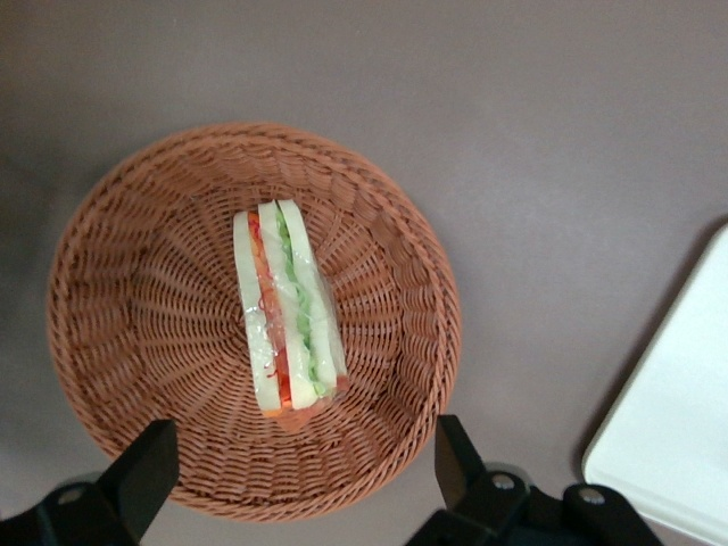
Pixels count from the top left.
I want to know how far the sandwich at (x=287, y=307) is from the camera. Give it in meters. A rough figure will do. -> 0.27 metres
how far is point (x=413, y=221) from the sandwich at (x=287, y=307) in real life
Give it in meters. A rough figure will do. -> 0.10 metres
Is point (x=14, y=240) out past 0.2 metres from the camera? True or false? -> true
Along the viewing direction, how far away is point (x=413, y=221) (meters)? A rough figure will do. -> 0.29 metres
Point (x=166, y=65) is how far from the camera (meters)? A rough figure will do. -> 0.33 metres
